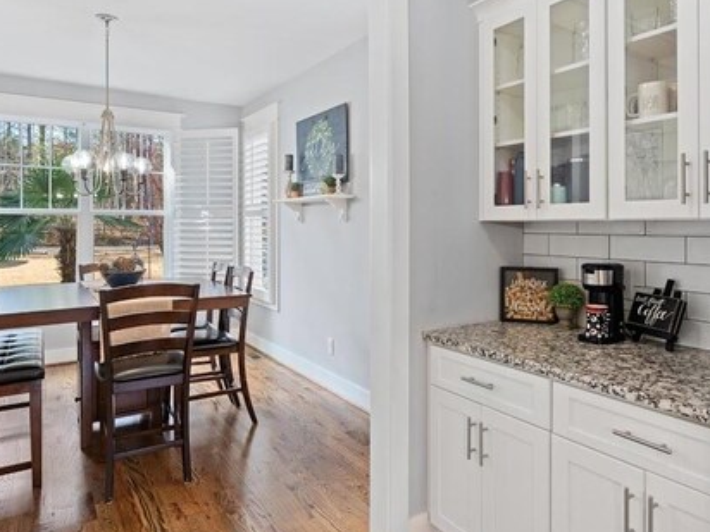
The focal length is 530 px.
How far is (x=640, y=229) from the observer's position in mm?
1983

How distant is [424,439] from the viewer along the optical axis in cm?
220

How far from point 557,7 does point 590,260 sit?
1021mm

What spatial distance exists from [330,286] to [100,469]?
189cm

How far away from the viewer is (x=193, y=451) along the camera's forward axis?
3.25 m

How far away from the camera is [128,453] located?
2.75 meters

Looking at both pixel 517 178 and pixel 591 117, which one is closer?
pixel 591 117

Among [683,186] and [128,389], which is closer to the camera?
[683,186]

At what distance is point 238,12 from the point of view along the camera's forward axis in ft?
11.0

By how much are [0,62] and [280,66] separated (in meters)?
2.25

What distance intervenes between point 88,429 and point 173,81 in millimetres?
3112

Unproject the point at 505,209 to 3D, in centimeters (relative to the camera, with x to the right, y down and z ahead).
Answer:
(63, -24, 217)

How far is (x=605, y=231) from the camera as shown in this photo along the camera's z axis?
83.1 inches

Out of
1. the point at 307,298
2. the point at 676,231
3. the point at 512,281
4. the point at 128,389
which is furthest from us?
the point at 307,298

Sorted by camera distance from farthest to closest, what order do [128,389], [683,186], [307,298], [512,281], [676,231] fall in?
[307,298], [128,389], [512,281], [676,231], [683,186]

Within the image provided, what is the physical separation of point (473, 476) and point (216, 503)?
131cm

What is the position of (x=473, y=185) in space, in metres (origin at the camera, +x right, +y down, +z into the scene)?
(0.52, -0.35, 2.26)

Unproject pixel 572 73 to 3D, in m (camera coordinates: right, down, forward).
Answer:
(0.82, -0.73, 1.91)

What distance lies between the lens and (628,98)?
1715mm

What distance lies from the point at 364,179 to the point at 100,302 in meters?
1.89

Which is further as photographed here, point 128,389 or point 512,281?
point 128,389

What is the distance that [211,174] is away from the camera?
573cm

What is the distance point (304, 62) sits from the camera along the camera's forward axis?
4.31 m
